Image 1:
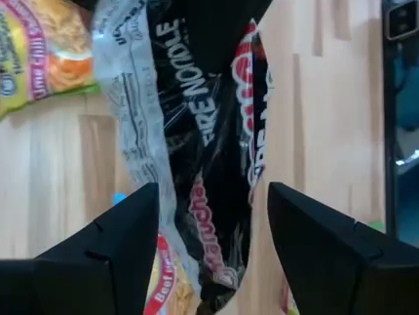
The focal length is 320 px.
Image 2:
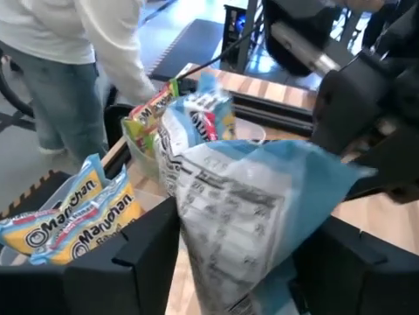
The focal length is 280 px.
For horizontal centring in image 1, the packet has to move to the right.
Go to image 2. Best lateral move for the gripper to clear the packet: right.
